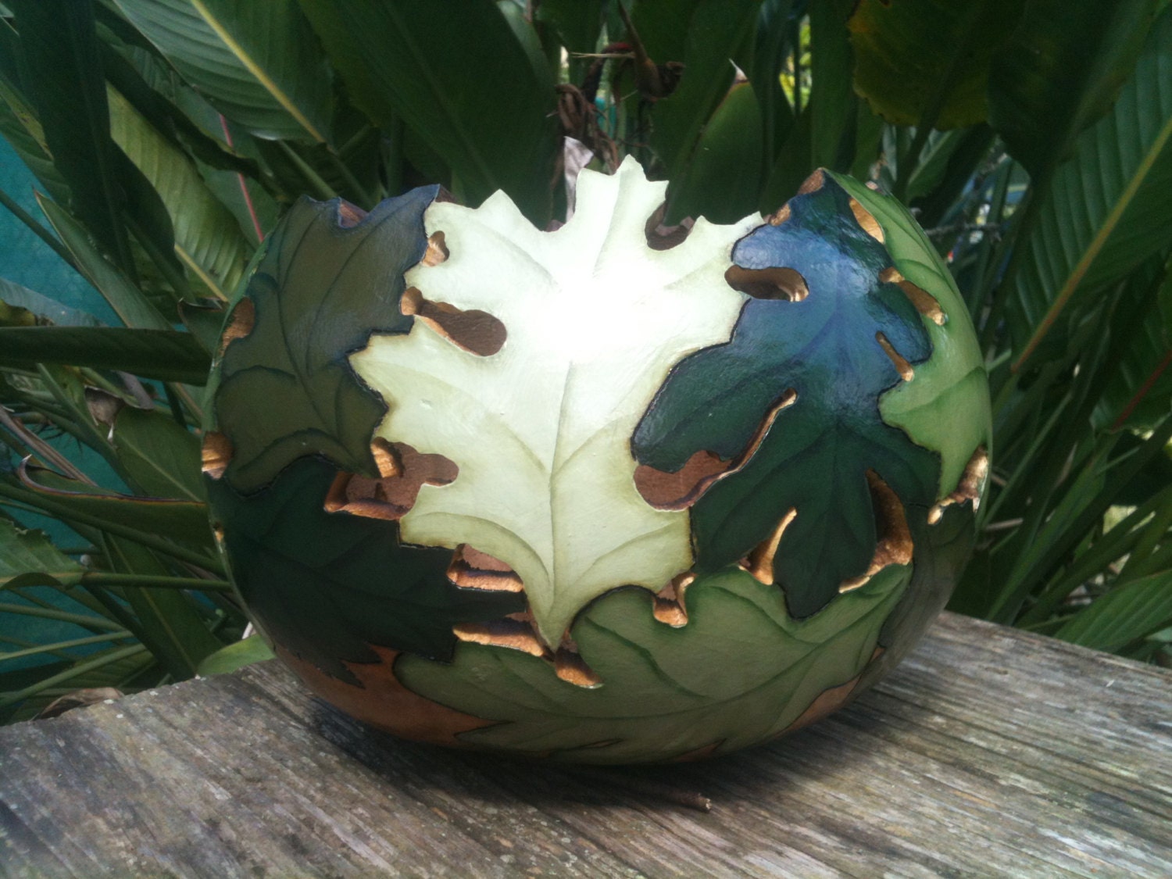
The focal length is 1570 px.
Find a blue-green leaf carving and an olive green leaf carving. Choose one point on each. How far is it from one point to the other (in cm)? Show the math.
Blue-green leaf carving: at (816, 417), depth ≈ 48.8 cm
Olive green leaf carving: at (666, 670), depth ≈ 49.7 cm
Difference in the image plane ≈ 9.3 cm
Depth difference = 49.7 - 48.8 = 0.9 cm
Straight-line distance = sqrt(difference in the image plane^2 + depth difference^2) = sqrt(9.3^2 + 0.9^2) = 9.3 cm
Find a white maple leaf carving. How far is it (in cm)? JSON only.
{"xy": [555, 387], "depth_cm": 47.9}
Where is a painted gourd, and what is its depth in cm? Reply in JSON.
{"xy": [597, 464], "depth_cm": 47.6}
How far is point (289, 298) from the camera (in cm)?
51.3
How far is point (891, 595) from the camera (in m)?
0.52
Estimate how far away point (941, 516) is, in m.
0.53
